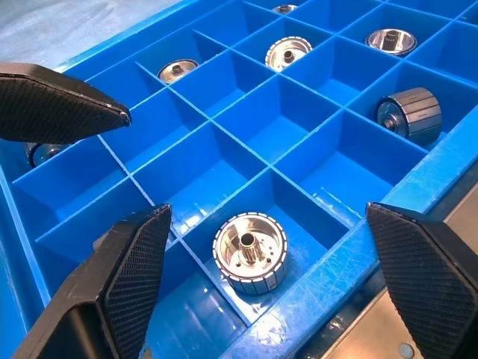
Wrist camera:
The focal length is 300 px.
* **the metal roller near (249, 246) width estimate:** 3.5 cm
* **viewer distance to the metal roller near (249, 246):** 13.6 cm
